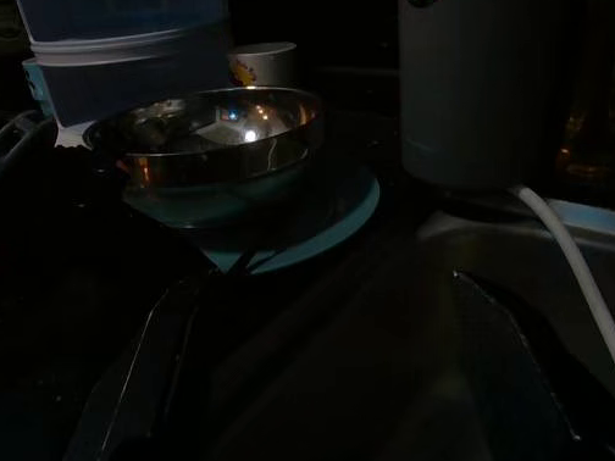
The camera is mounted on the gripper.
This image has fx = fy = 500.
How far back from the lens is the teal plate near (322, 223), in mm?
329

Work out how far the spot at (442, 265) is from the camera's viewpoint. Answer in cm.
36.7

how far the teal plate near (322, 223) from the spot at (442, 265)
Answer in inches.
4.0

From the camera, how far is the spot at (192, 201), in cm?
30.2

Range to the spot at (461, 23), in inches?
12.6

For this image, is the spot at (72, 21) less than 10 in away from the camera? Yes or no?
no

